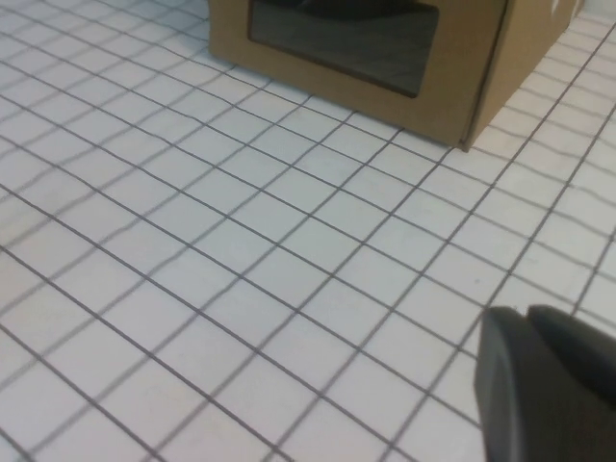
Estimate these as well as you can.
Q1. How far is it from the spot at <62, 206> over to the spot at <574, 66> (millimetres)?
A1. Around 516 mm, point to point.

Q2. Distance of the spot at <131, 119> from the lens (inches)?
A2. 20.5 in from the camera.

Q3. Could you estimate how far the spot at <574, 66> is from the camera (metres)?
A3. Close to 0.609 m.

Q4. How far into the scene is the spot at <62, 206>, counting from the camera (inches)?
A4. 17.1 in.

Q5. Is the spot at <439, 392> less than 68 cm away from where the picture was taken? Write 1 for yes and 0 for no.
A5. 1

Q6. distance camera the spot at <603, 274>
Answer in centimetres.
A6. Roughly 40.6 cm from the viewpoint.

